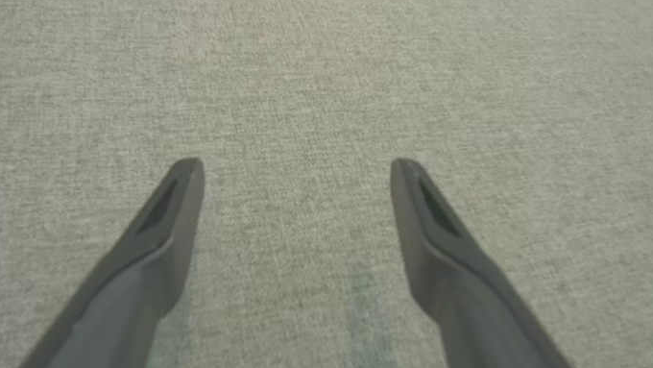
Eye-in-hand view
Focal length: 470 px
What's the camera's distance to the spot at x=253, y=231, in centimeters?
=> 12.6 centimeters
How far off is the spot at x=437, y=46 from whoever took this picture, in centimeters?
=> 19.7 centimeters
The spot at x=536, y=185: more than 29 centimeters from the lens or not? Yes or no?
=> No
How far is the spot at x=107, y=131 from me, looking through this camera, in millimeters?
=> 131 millimeters
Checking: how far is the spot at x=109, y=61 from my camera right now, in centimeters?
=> 14.6 centimeters
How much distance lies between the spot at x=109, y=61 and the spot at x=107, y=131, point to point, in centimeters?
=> 3.1 centimeters
